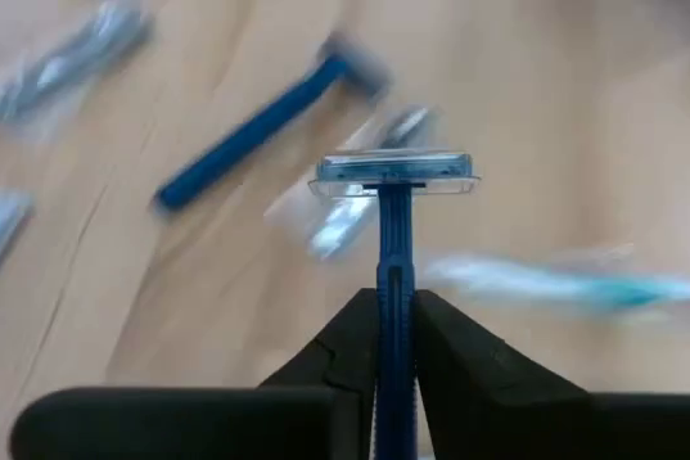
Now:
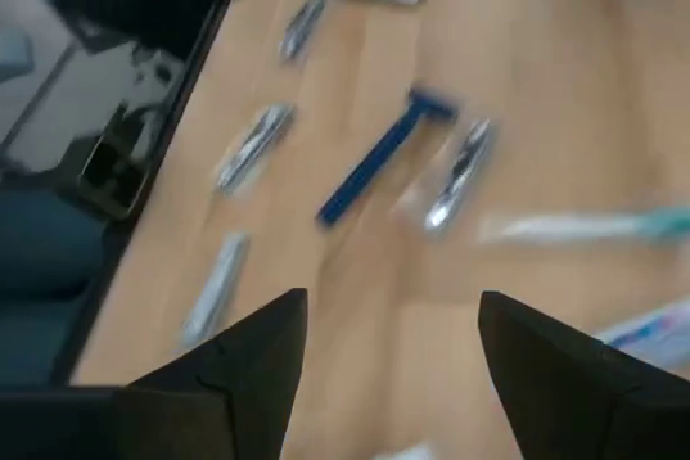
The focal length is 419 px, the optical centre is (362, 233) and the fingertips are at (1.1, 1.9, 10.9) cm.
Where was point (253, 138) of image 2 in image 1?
[70, 52]
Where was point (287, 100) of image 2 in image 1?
[139, 5]
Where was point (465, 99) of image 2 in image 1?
[393, 78]
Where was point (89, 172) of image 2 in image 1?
out of view
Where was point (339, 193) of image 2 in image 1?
[197, 167]
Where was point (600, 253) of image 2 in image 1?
[536, 319]
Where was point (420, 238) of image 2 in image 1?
[306, 256]
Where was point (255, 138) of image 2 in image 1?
[73, 52]
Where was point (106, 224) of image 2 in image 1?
out of view
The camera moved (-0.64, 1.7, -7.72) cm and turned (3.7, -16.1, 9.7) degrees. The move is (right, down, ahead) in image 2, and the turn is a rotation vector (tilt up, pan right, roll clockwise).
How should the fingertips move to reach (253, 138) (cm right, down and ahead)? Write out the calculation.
In image 1: (70, 52)
Lens distortion: small
Corrected for the turn = (70, 52) rotated by (-3.7, 16.1, -9.7) degrees = (204, 140)
Parallax in x = 204 − 253 = -49 px
Pixels from centre = 204 − 362 = -158 px
Depth = (focal length × move right − pixels from centre × move ahead) / parallax = (419 × (-0.64) − (-158) × (-7.72)) / (-49) = (-268.16 − 1219.76) / (-49) = -1487.92 / (-49) = 30.4 cm
Right of the camera = (x − centre x) × depth / focal length = (253 − 362) × 30.4 / 419 = -7.9 cm
Down from the camera = (y − centre y) × depth / focal length = (138 − 233) × 30.4 / 419 = -6.9 cm
From the fingertips = (right, down, depth) − fingertips = (-7.9, -6.9, 30.4) − (1.1, 1.9, 10.9) = (-9.0, -8.8, 19.5) cm
Would closing now pinch that exact spot? no
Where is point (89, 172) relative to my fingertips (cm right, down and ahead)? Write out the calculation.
In image 1: out of view, so can't triangulate
Depth by eye ≈ 26.6 cm
Right of the camera ≈ -17.5 cm
Down from the camera ≈ -3.9 cm
From the fingertips = (right, down, depth) − fingertips = (-17.5, -3.9, 26.6) − (1.1, 1.9, 10.9) = (-18.6, -5.8, 15.7) cm
Would closing now pinch that exact spot? no
